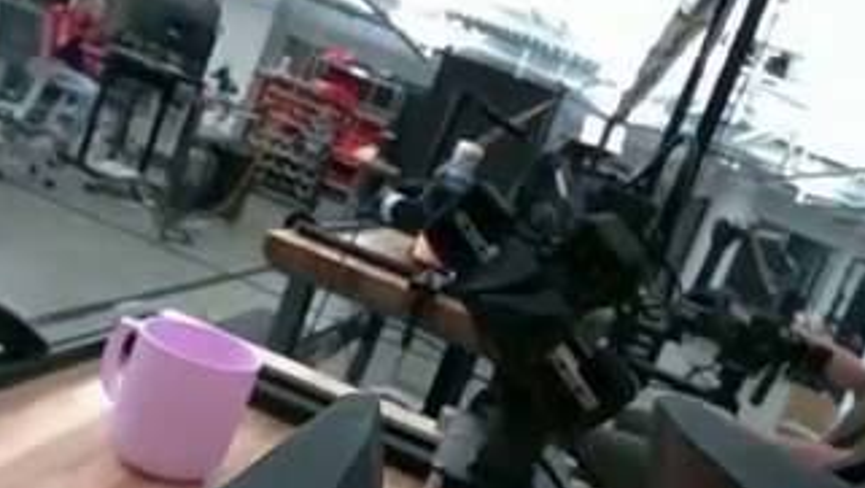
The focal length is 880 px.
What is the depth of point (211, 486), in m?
0.61
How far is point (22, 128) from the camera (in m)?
5.11
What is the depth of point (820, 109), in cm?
482.6
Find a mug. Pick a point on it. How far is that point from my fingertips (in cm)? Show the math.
Where the fingertips would meet: pixel (531, 443), depth ≈ 11.0 cm
Mug: pixel (181, 392), depth ≈ 57.9 cm
Forward = object depth - fingertip depth = 57.9 - 11.0 = 46.9 cm
Right of the fingertips ≈ -18.8 cm
Down from the fingertips ≈ 4.8 cm
Total distance = √(forward² + right² + down²) = √(46.9² + (-18.8)² + 4.8²) = 50.8 cm
